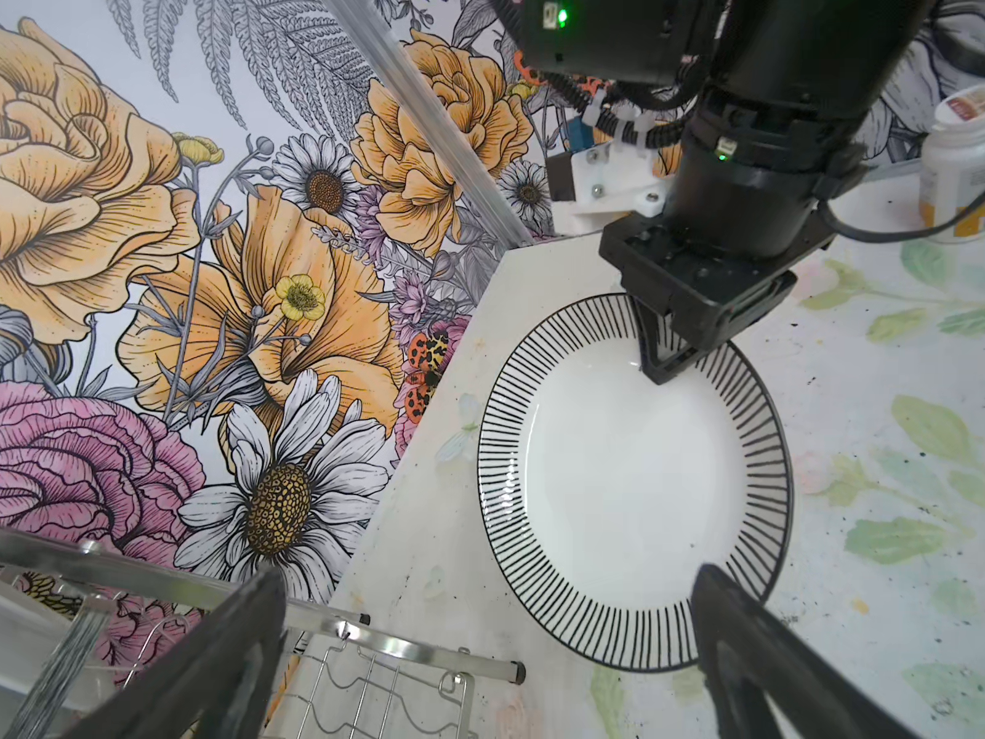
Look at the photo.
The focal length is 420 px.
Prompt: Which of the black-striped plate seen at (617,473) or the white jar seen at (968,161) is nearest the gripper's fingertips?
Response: the black-striped plate

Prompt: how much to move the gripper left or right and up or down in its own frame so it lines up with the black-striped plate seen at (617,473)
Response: right: 8.9 cm, then down: 10.4 cm

